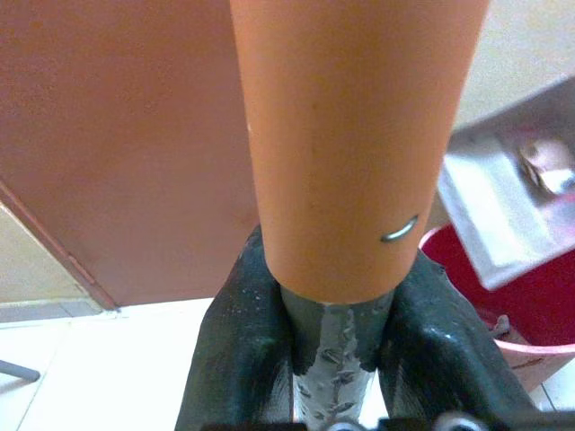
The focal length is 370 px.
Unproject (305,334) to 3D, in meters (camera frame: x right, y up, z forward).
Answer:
(0.002, -0.022, 0.066)

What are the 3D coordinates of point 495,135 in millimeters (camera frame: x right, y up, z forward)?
(324, 128, 584)

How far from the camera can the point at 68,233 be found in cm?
81.0

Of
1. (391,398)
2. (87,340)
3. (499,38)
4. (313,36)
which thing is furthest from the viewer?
(87,340)

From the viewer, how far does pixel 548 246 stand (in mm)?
497

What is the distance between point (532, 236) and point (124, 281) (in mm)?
868

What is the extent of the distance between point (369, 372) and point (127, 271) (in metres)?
0.92

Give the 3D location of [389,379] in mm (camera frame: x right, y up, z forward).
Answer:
(19, -32, 71)

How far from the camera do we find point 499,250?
20.26 inches

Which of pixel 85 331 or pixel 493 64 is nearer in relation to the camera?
pixel 493 64

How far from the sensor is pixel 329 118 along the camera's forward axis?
5.0 centimetres

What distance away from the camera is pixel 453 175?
57.8 centimetres

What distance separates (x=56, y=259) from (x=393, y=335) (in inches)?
38.37

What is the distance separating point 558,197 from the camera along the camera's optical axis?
50.9 cm

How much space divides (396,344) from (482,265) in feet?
1.70

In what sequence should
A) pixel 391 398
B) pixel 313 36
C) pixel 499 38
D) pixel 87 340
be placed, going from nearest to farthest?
pixel 313 36 → pixel 391 398 → pixel 499 38 → pixel 87 340

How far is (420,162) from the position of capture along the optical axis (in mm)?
56

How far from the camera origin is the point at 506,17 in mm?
476

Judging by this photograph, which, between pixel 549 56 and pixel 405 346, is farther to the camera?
pixel 549 56

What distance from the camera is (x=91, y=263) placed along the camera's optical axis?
2.853 ft

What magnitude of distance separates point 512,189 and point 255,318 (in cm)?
58.5

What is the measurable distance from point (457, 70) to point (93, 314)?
113.0 centimetres

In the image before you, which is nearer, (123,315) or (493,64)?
(493,64)
